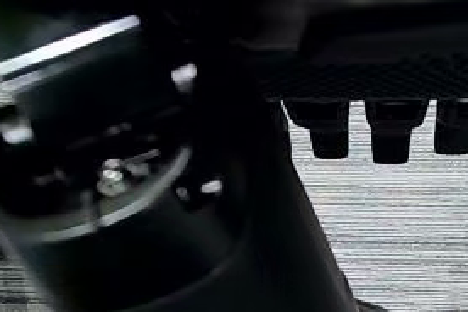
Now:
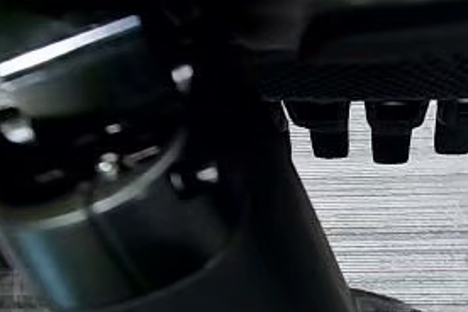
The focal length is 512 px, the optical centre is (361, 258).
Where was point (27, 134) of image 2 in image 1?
on the gripper
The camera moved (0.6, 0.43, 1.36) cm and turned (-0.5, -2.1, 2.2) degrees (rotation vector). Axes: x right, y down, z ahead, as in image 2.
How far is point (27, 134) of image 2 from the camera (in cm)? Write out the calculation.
Match in image 1: it moves with the camera, so can't triangulate
Estimated depth ~ 5.4 cm
